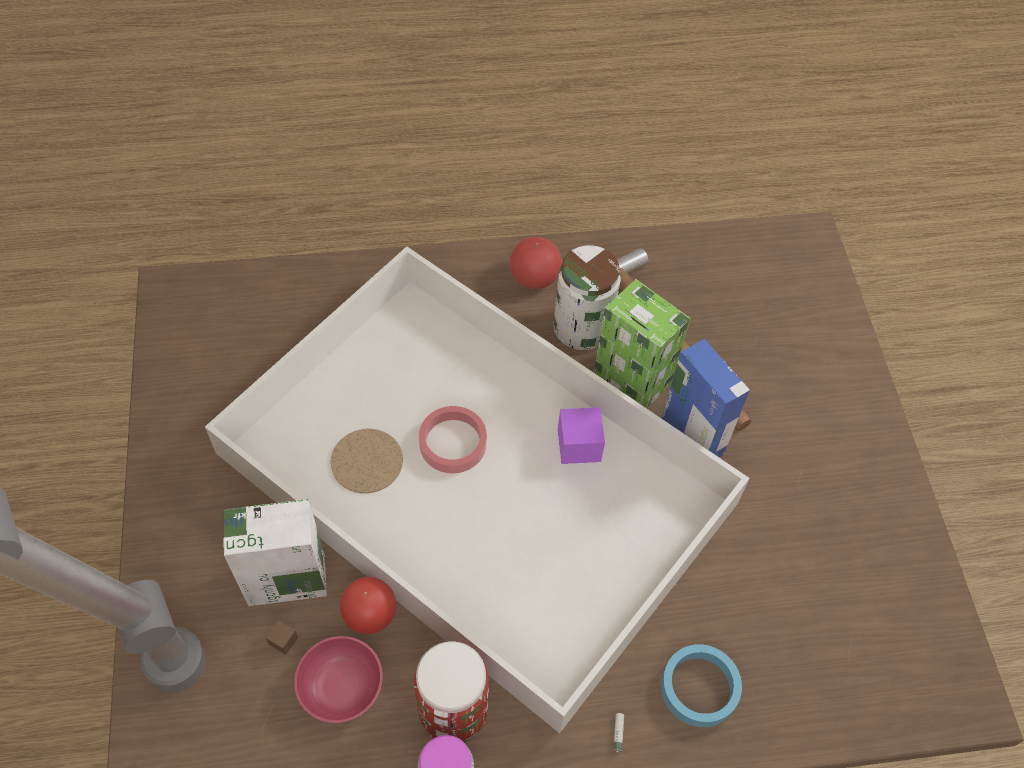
From the viewpoint of this photo, the box located at (705, 398) is 1.43 m away.
The box located at (705, 398) and the spot at (359, 641) sit about 0.53 m from each other.
The distance from the spot at (833, 172) to the cube located at (282, 637) is 2.01 m.
The estimated distance from the spot at (298, 564) to the spot at (212, 241) is 1.50 m.
The range offset of the spot at (619, 388) beyond the spot at (298, 564) is 0.26 m.
The photo places the cube located at (282, 637) at a depth of 1.36 m.
